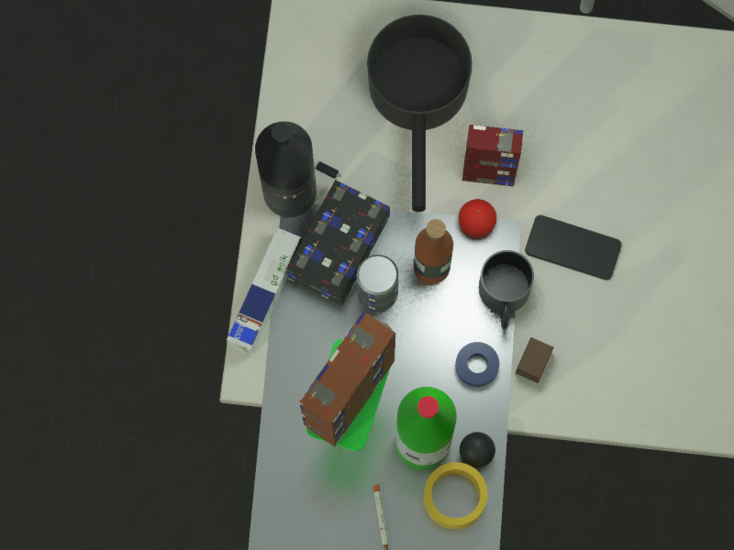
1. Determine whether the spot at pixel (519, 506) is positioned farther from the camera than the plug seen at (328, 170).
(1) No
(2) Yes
2
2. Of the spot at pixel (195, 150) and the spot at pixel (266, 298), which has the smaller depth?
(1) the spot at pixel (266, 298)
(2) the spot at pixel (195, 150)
1
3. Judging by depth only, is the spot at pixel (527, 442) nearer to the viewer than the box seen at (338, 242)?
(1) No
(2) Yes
1
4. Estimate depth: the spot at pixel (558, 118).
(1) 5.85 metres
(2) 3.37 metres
2
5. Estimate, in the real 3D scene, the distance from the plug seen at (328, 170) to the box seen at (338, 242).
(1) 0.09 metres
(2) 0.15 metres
2
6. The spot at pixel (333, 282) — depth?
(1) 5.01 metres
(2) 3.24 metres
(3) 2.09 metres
2
